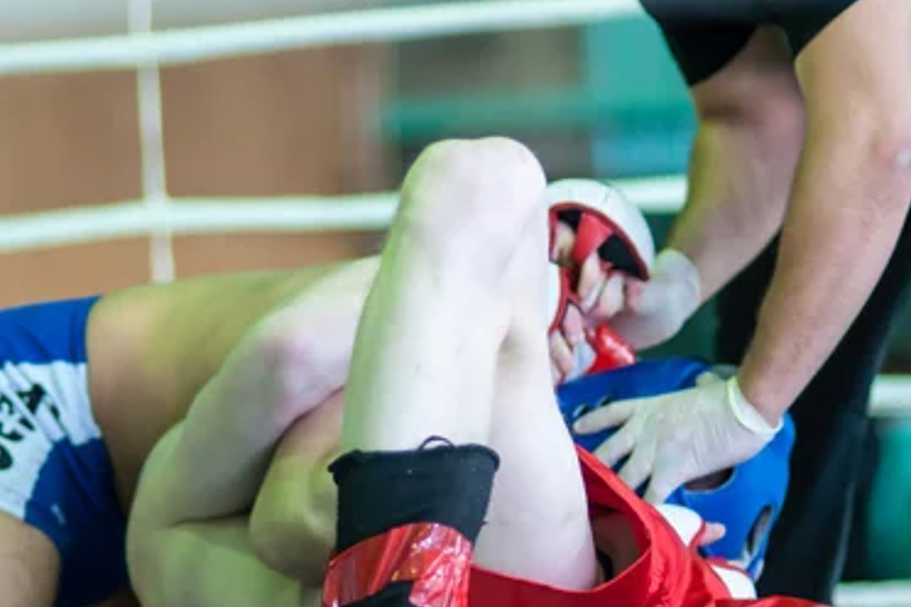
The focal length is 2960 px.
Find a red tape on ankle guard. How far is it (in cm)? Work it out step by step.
Pixel: (402, 564)
Edge pixels: (324, 581), (468, 561)
Apparent span = √((468 − 324)² + (581 − 561)²) = 145 px
Real span ≈ 13.0 cm
Depth = focal length × real span / apparent span = 2960 × 13.0 / 145 = 265.4 cm
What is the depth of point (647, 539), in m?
2.954
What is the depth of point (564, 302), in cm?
335.0
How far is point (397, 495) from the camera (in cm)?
267.4
